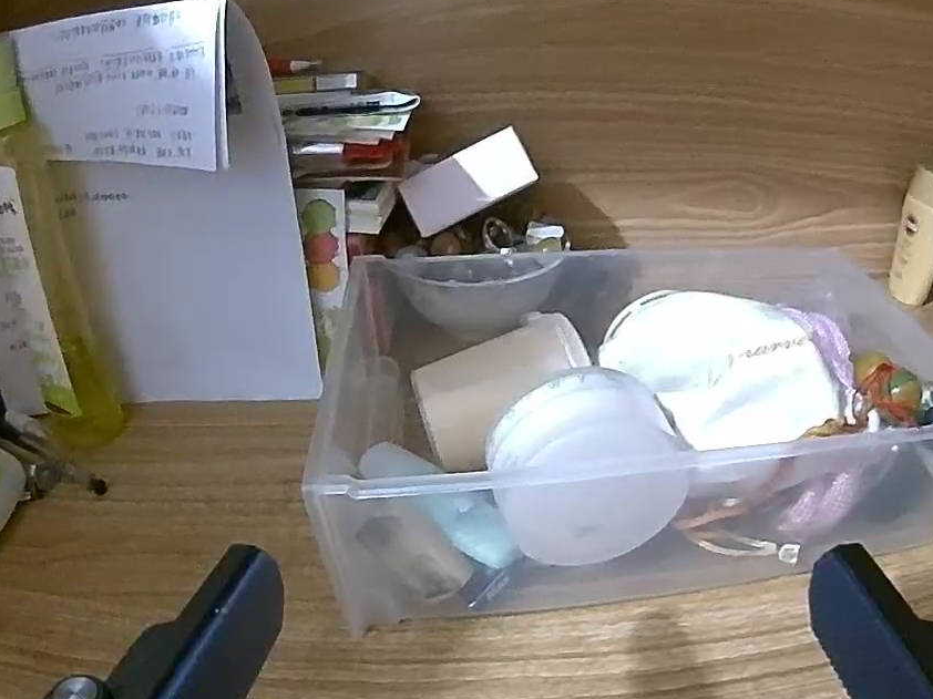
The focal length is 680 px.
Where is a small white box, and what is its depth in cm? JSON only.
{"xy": [471, 180], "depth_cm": 35.7}
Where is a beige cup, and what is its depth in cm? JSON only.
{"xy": [488, 379], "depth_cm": 26.1}
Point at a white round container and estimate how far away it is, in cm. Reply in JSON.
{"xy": [587, 473], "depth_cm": 20.0}
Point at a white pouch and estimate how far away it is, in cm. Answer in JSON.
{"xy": [742, 368], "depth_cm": 22.5}
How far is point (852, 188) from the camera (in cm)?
45.4
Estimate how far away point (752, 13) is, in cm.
38.5
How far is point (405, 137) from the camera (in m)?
0.342
